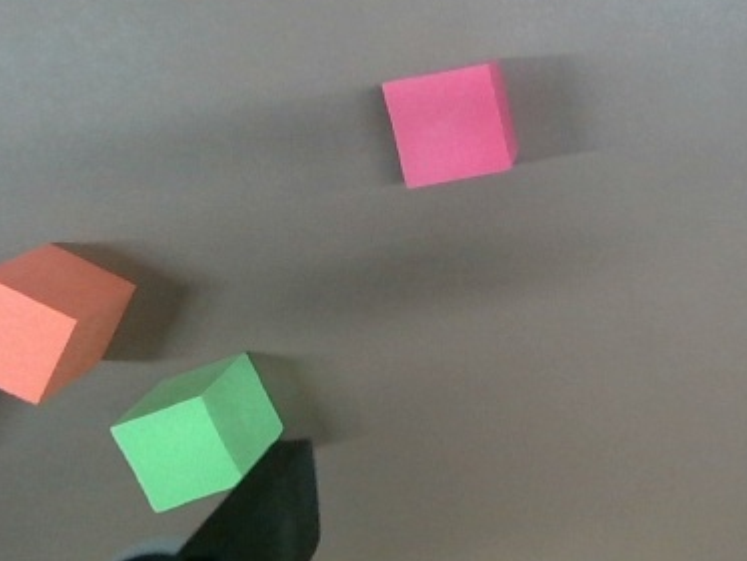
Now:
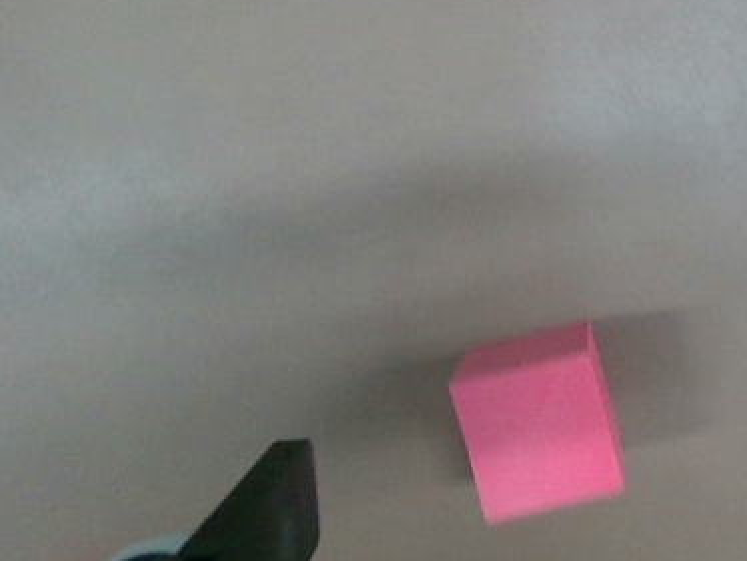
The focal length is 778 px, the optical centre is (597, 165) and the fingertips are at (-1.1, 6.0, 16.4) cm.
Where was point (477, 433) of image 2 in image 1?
[403, 121]
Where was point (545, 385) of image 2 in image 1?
[455, 87]
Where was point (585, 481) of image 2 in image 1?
[483, 163]
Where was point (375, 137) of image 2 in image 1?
out of view
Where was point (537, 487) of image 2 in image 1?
[446, 163]
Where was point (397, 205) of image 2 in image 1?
out of view
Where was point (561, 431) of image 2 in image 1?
[468, 128]
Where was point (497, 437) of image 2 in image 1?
[419, 124]
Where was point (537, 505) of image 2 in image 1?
[446, 176]
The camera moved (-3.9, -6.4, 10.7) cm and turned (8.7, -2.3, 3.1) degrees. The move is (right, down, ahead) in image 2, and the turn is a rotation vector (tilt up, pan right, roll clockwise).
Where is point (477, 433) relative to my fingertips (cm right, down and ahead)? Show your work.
In image 1: (403, 121)
Lens distortion: small
With the camera's turn undone = (403, 121) rotated by (-8.7, 2.3, -3.1) degrees = (436, 249)
Disparity in y = 249 - 433 = -184 px
Pixels from centre = 249 - 165 = 84 px
Depth = (focal length × move down - pixels from centre × move ahead) / disparity = (778 × (-6.4) - 84 × 10.7) / (-184) = (-4979.2 - 898.8) / (-184) = -5878 / (-184) = 31.9 cm
Right of the camera = (x - centre x) × depth / focal length = (477 - 597) × 31.9 / 778 = -4.9 cm
Down from the camera = (y - centre y) × depth / focal length = (433 - 165) × 31.9 / 778 = 11.0 cm
From the fingertips = (right, down, depth) - fingertips = (-4.9, 11.0, 31.9) - (-1.1, 6.0, 16.4) = (-3.8, 5.0, 15.5) cm
Between the fingers? no
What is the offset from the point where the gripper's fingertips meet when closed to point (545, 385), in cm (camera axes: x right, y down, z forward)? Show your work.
In image 1: (455, 87)
Lens distortion: small
With the camera's turn undone = (455, 87) rotated by (-8.7, 2.3, -3.1) degrees = (487, 212)
Disparity in y = 212 - 385 = -173 px
Pixels from centre = 212 - 165 = 47 px
Depth = (focal length × move down - pixels from centre × move ahead) / disparity = (778 × (-6.4) - 47 × 10.7) / (-173) = (-4979.2 - 502.9) / (-173) = -5482.1 / (-173) = 31.7 cm
Right of the camera = (x - centre x) × depth / focal length = (545 - 597) × 31.7 / 778 = -2.1 cm
Down from the camera = (y - centre y) × depth / focal length = (385 - 165) × 31.7 / 778 = 9.0 cm
From the fingertips = (right, down, depth) - fingertips = (-2.1, 9.0, 31.7) - (-1.1, 6.0, 16.4) = (-1.0, 3.0, 15.3) cm
Between the fingers? no
